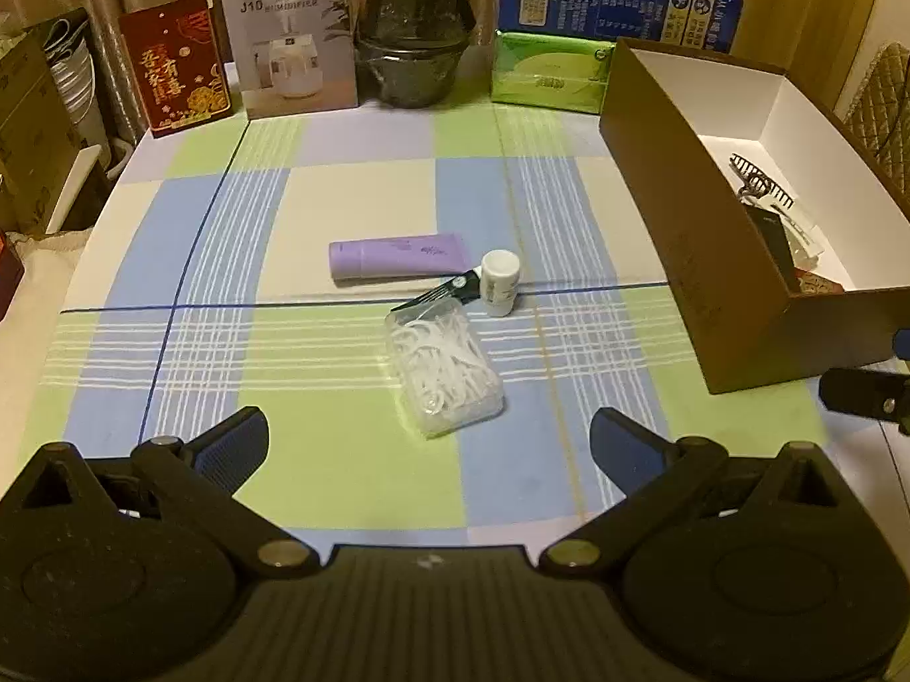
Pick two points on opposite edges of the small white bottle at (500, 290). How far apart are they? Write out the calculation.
Real span ~ 5.0 cm
Edges: (500, 249), (500, 316)
Apparent span = 316 - 249 = 67 px
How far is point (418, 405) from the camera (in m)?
0.298
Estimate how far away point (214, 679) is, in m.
0.036
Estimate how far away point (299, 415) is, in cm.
31.4
